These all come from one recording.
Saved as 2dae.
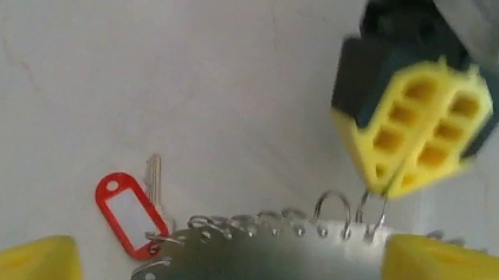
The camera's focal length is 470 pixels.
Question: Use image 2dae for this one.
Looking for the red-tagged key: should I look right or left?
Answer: left

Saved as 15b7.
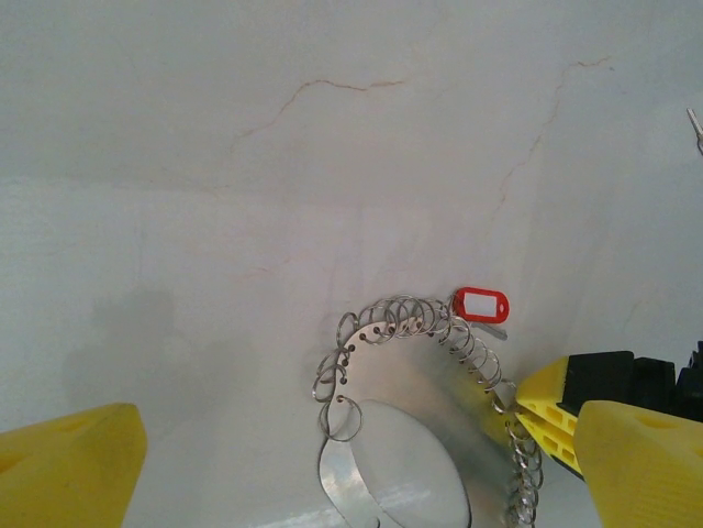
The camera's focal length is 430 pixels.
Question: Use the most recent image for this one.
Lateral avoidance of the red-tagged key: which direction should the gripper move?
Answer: left

